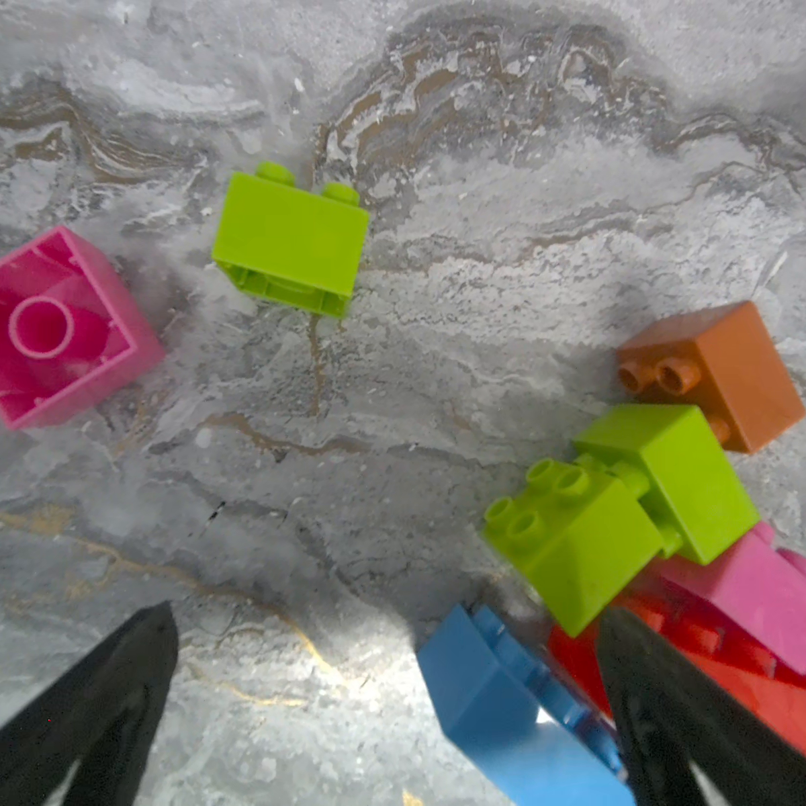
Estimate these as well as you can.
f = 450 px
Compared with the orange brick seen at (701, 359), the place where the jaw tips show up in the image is lower.
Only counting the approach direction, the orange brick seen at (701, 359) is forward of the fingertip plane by 4 cm.
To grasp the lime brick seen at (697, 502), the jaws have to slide right.
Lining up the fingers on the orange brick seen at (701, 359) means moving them 8 cm right and 4 cm up.
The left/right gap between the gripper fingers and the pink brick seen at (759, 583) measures 9 cm right.
